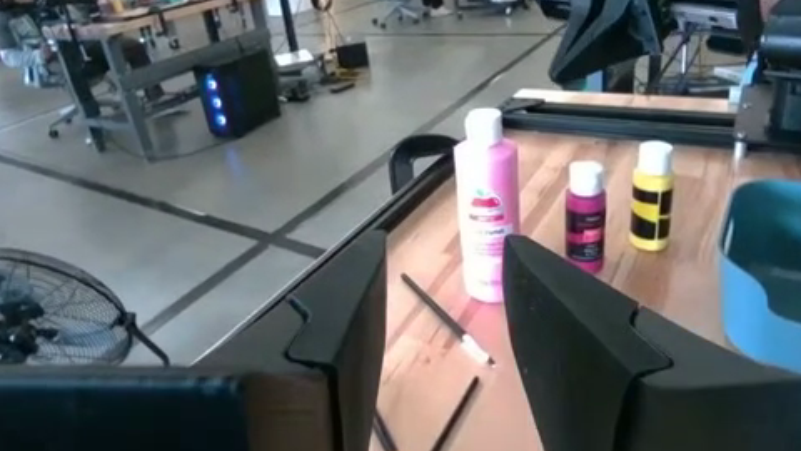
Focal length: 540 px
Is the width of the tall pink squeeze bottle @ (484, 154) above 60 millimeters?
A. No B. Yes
A. No
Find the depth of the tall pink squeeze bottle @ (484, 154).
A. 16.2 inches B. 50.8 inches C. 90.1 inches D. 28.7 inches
A. 16.2 inches
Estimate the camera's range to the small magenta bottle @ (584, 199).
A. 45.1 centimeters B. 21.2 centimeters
A. 45.1 centimeters
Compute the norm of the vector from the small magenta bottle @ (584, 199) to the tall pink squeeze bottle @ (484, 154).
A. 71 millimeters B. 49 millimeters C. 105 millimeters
C. 105 millimeters
